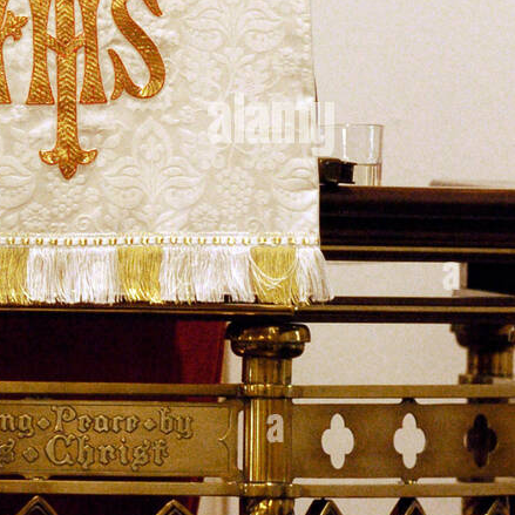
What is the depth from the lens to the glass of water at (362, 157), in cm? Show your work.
Edge pixels: (359, 123), (359, 186)
Real size parallel to the image plane: about 8.7 cm
Size in pixels = 186 - 123 = 63 px
Focal length: about 4210 px
Distance from the camera = focal length * real size / size in pixels = 4210 * 8.7 / 63 = 581.4 cm
